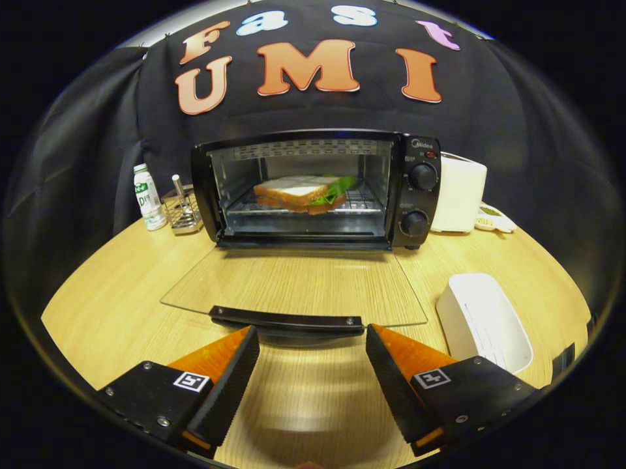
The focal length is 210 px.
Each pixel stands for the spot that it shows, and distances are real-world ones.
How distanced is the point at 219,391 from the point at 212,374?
1.6 centimetres

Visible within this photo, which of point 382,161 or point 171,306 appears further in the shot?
point 382,161

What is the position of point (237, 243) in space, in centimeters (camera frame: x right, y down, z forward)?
(-10.7, 1.5, 29.0)

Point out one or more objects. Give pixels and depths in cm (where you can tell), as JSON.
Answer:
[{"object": "wooden table", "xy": [102, 306]}, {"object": "black toaster oven", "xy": [316, 189]}, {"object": "white appliance", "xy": [460, 192], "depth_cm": 29.8}, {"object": "small bottle", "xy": [148, 197], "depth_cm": 38.6}, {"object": "wire rack", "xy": [182, 212]}, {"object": "white oblong dish", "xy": [486, 322]}]

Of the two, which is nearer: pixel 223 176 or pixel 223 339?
pixel 223 339

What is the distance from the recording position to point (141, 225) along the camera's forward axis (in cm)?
46.4

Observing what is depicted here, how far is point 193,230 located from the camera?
378 millimetres

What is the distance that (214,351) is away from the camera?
0.321 feet

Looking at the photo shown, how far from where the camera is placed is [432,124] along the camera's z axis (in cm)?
54.1

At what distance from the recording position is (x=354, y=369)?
148mm

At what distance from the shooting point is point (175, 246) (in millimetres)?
344

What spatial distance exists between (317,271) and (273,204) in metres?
0.132

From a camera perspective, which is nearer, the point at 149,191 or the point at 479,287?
the point at 479,287

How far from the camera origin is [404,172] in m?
0.230

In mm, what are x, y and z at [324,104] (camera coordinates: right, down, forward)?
(38, -471, 554)

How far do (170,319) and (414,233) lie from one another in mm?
333

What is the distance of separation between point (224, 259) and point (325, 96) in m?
0.617

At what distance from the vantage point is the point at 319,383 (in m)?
0.136
